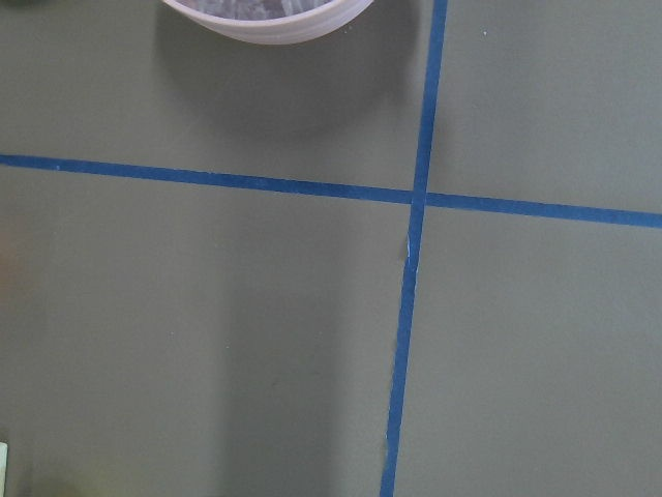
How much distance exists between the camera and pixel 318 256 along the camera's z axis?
36.1 cm

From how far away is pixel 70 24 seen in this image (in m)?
0.384

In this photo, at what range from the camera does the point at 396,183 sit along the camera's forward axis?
0.355m

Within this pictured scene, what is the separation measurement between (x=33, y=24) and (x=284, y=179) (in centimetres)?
24.6

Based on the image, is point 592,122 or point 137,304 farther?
point 137,304

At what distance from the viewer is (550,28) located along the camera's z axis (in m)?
0.345

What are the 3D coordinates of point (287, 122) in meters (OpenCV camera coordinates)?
(-0.034, -0.095, 0.365)

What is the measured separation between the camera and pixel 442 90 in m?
0.353

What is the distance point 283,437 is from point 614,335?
25.1 centimetres

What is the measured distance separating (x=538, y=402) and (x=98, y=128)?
393mm

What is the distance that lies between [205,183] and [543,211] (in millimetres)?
253

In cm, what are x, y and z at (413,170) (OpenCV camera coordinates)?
(6.0, -5.7, 35.4)

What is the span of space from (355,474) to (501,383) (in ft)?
0.416

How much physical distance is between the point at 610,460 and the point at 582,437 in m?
0.025

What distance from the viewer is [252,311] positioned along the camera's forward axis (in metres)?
0.365

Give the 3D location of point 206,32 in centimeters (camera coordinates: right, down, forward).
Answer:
(-9.8, -16.7, 37.2)

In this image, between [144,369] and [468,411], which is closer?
[468,411]

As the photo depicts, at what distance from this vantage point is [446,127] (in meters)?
0.352

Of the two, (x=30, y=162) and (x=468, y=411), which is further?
(x=30, y=162)

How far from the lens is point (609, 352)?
0.338 meters

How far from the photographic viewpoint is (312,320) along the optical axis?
36.0cm
